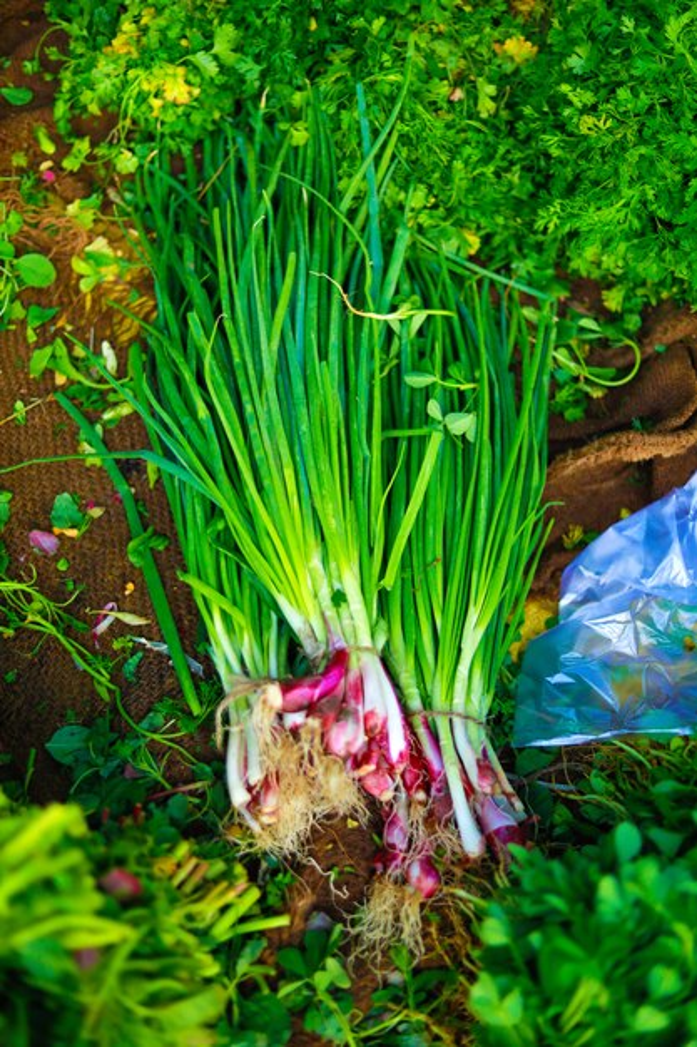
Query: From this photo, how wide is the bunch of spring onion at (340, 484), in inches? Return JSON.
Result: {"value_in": 7.5}
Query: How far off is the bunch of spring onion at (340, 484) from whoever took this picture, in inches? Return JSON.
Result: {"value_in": 28.8}
